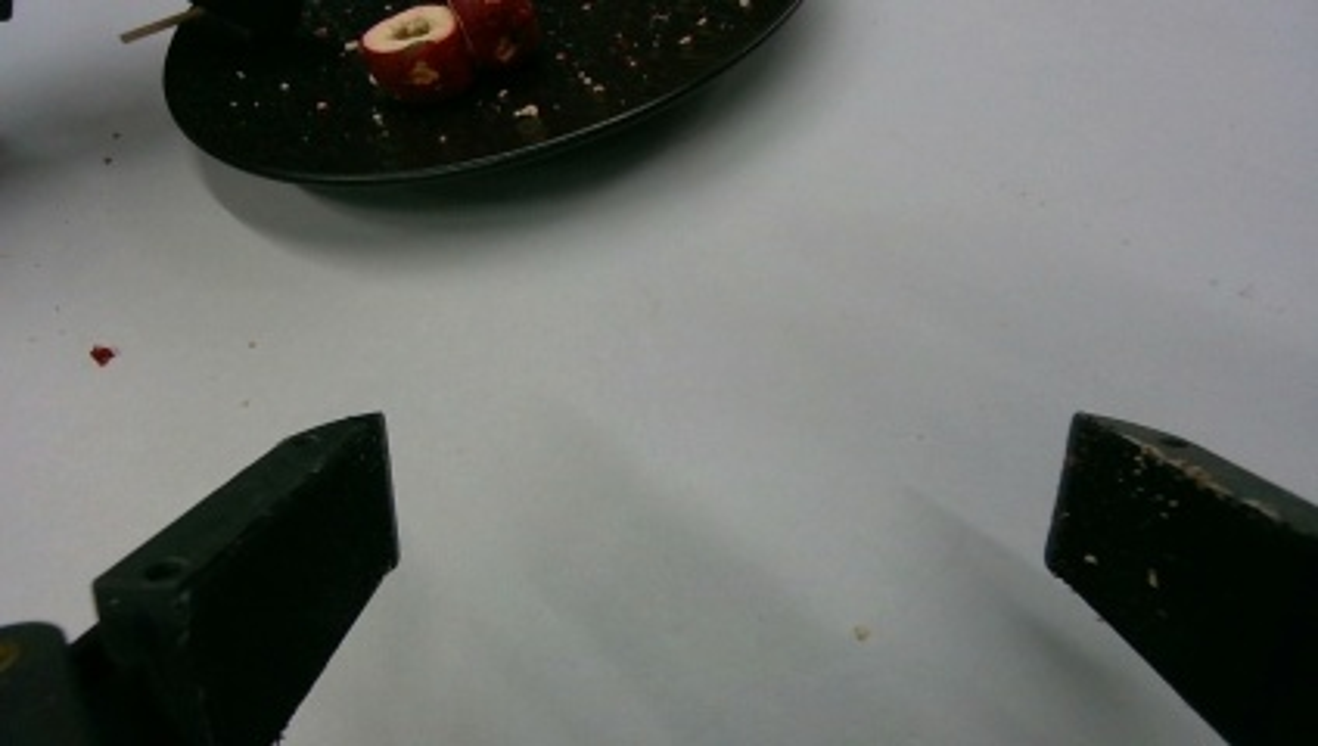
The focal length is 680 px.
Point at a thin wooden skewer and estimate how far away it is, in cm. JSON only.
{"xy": [138, 35], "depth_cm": 25.8}
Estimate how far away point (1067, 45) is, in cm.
18.6
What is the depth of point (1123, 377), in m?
0.127
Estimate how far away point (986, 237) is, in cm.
15.1
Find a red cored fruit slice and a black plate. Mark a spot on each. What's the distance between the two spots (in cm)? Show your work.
Red cored fruit slice: at (414, 45), depth ≈ 18.0 cm
Black plate: at (278, 104), depth ≈ 19.7 cm
Offset across the image ≈ 4.7 cm
Depth offset = 19.7 - 18.0 = 1.7 cm
Straight-line distance = √(offset across the image² + depth offset²) = √(4.7² + 1.7²) = 5.0 cm
